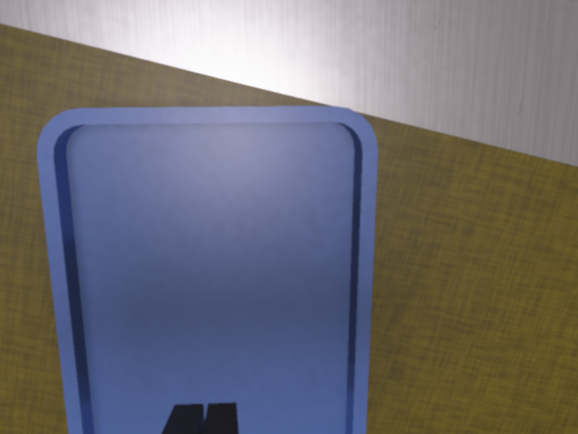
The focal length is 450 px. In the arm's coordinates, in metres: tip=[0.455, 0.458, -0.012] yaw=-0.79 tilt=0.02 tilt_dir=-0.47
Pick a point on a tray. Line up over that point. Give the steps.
Tray: pixel (212, 266)
Where the gripper would land: (219, 290)
Gap right in the picture ≈ -0.003 m
Gap up in the picture ≈ 0.008 m
Picture right, in the arm's axes = (cos(yaw), sin(yaw)) = (cos(-0.79), sin(-0.79)) = (0.704, -0.710)
Picture up, in the arm's axes = (-sin(yaw), cos(yaw)) = (0.710, 0.704)
Move = gap right * picture right + gap up * picture up = -0.003 * (0.704, -0.710) + 0.008 * (0.710, 0.704) = (0.004, 0.008) m
Goal = tip + move = (0.455, 0.458) + (0.004, 0.008) = (0.459, 0.466) m
Distance to move = sqrt(0.004^2 + 0.008^2) = 0.009 m
Already lined up (within 0.02 m)? 0.009 < 0.02, so yes
